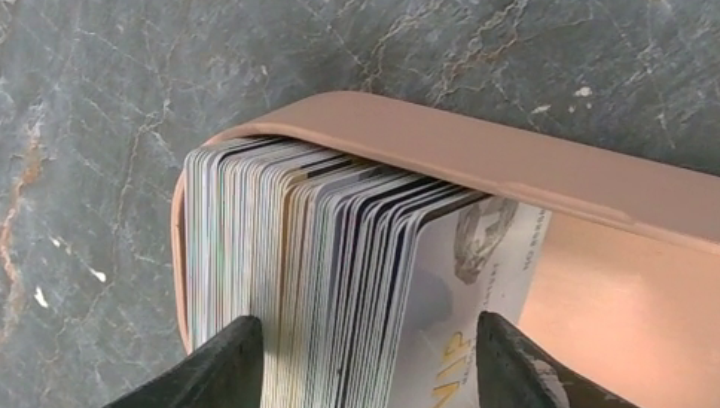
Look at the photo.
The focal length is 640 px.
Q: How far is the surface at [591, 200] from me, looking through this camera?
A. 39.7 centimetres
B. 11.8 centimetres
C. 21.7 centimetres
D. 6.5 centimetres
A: B
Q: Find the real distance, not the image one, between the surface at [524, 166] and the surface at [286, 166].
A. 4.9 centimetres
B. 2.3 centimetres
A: A
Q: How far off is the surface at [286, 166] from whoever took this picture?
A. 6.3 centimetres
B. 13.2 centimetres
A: B
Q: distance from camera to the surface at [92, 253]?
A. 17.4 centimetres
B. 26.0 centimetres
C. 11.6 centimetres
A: B
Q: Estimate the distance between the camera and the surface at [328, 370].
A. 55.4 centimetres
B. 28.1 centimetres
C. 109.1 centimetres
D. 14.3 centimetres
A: D
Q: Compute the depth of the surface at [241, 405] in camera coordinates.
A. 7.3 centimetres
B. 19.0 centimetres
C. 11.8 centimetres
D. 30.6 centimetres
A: C
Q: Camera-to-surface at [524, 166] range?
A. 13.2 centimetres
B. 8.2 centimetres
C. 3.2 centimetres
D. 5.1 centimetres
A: A
